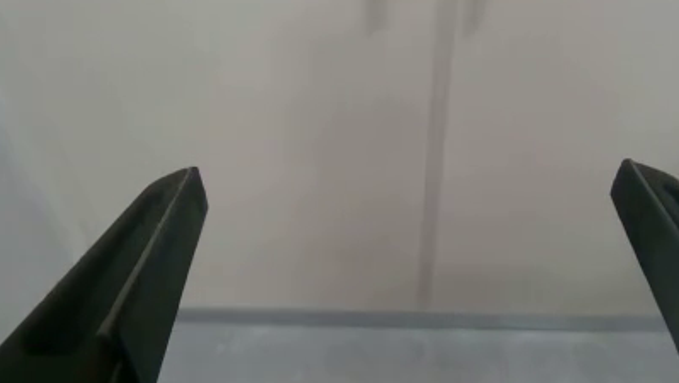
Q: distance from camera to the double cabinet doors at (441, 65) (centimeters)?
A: 47.2
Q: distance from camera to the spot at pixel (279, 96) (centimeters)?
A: 50.5
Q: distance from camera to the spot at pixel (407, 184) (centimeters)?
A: 56.7
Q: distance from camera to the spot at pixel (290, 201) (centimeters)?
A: 59.6
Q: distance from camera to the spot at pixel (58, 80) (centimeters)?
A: 51.7
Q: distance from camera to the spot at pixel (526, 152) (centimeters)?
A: 52.8
